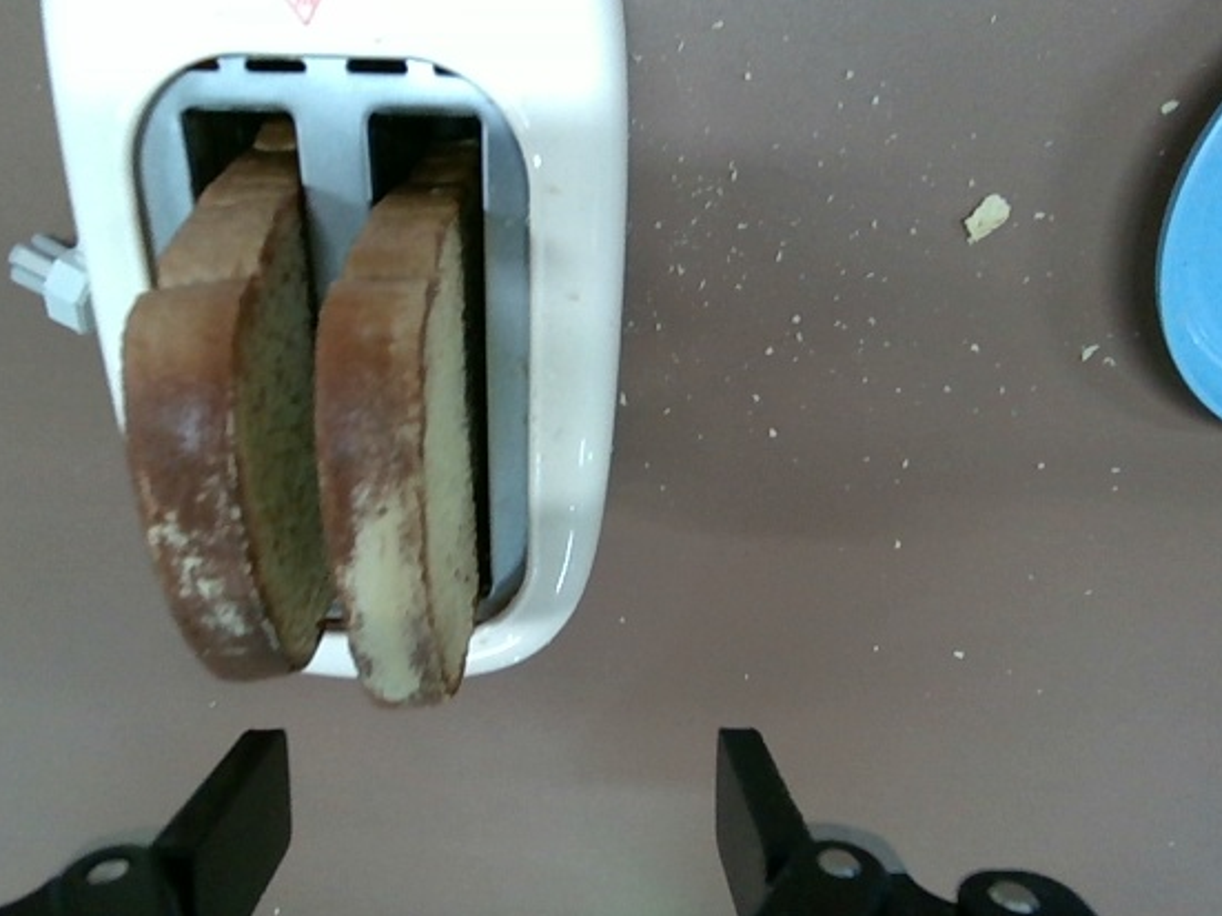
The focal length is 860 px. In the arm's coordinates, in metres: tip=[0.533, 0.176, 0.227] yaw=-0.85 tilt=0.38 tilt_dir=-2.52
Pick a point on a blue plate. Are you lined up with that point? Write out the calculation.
Blue plate: at (1207, 273)
Going straight down, the gripper lands at: (528, 544)
Error right in the picture ≈ 0.266 m
Error up in the picture ≈ 0.027 m
Picture right, in the arm's axes = (cos(yaw), sin(yaw)) = (cos(-0.85), sin(-0.85)) = (0.660, -0.751)
Picture up, in the arm's axes = (-sin(yaw), cos(yaw)) = (0.751, 0.660)
Move = error right × picture right + error up × picture up = 0.266 × (0.660, -0.751) + 0.027 × (0.751, 0.660) = (0.196, -0.182) m
New position = tip + move = (0.533, 0.176) + (0.196, -0.182) = (0.729, -0.006) m
Distance to move = √(0.196² + (-0.182)²) = 0.267 m
Lined up (within 0.02 m)? 0.267 ≥ 0.02, so no
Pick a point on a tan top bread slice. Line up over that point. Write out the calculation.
Tan top bread slice: at (218, 355)
Going straight down, the gripper lands at: (528, 544)
Error right in the picture ≈ -0.049 m
Error up in the picture ≈ 0.074 m
Picture right, in the arm's axes = (cos(yaw), sin(yaw)) = (cos(-0.85), sin(-0.85)) = (0.660, -0.751)
Picture up, in the arm's axes = (-sin(yaw), cos(yaw)) = (0.751, 0.660)
Move = error right × picture right + error up × picture up = -0.049 × (0.660, -0.751) + 0.074 × (0.751, 0.660) = (0.023, 0.086) m
New position = tip + move = (0.533, 0.176) + (0.023, 0.086) = (0.556, 0.262) m
Distance to move = √(0.023² + 0.086²) = 0.089 m
Lined up to begin with (within 0.02 m)? 0.089 ≥ 0.02, so no
